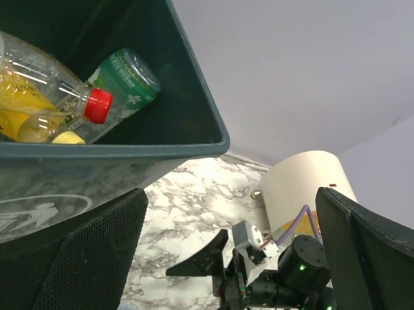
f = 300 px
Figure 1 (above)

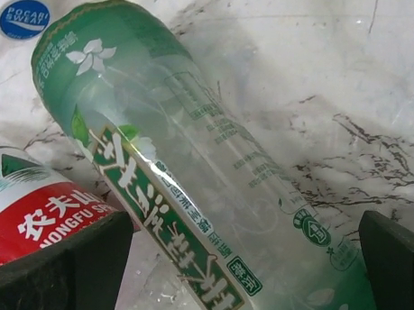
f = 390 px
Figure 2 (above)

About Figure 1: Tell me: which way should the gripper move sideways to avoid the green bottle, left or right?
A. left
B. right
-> B
